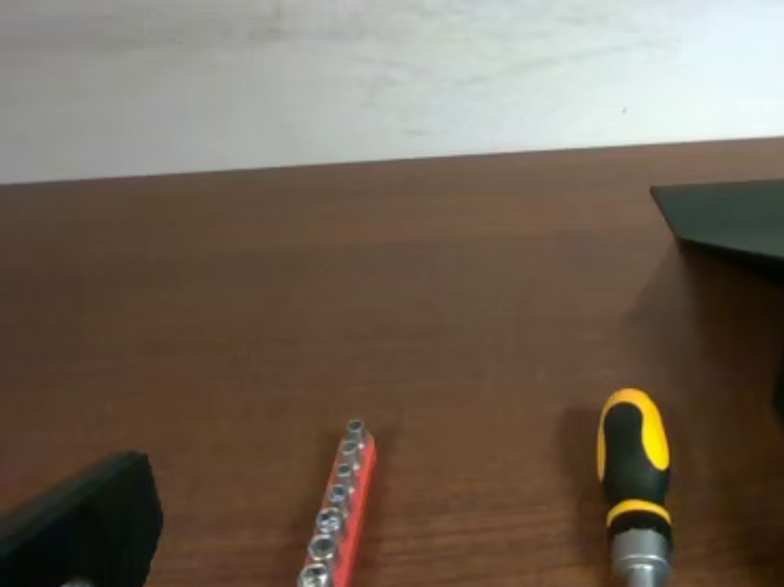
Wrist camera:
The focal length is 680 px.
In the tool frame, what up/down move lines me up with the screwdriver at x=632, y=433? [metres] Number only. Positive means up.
-0.127
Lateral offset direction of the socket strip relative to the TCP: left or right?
left
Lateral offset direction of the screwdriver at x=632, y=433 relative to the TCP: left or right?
right
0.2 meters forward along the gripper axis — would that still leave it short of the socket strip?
Nope.
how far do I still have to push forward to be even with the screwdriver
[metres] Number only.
0.153
